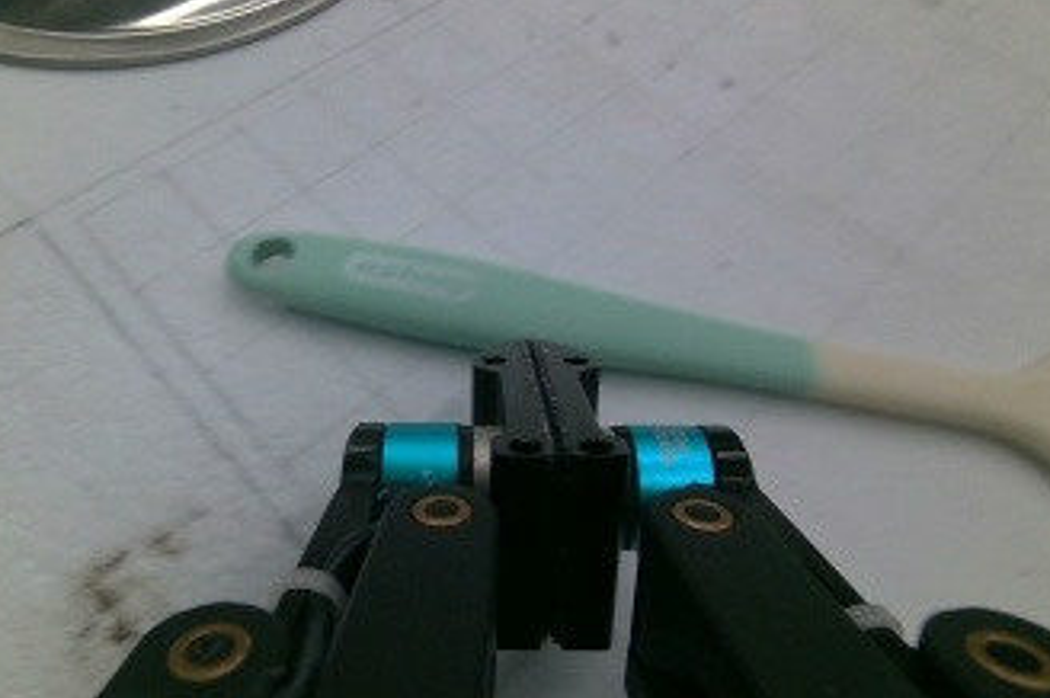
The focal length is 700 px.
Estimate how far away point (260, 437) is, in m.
0.116
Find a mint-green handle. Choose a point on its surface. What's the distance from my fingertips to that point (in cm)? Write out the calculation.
Where the fingertips would meet: pixel (520, 414), depth ~ 11.4 cm
Mint-green handle: pixel (433, 296), depth ~ 12.6 cm
Ahead = object depth - fingertip depth = 12.6 - 11.4 = 1.2 cm
Right of the fingertips ~ -1.5 cm
Down from the fingertips ~ -2.1 cm
Straight-line distance = sqrt(ahead**2 + right**2 + down**2) = sqrt(1.2**2 + (-1.5)**2 + (-2.1)**2) = 2.8 cm
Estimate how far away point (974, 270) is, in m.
0.141
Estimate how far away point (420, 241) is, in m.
0.139
